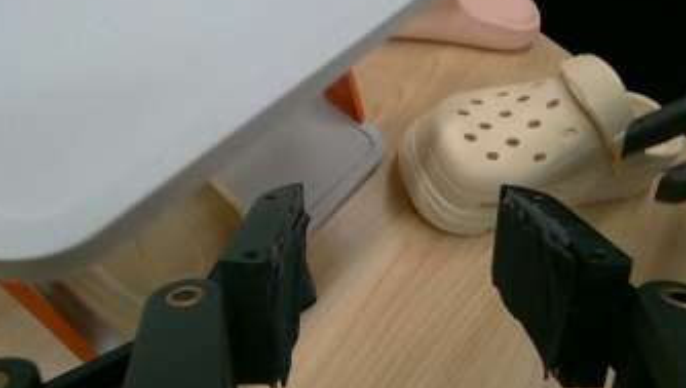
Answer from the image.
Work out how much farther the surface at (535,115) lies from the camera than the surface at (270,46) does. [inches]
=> That's about 6.5 in.
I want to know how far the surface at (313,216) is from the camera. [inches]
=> It's 11.8 in away.
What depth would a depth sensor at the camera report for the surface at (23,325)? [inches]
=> 9.3 in.
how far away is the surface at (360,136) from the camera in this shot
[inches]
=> The surface at (360,136) sits about 13.5 in away.
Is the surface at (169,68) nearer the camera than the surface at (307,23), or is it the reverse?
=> Going with the surface at (169,68).
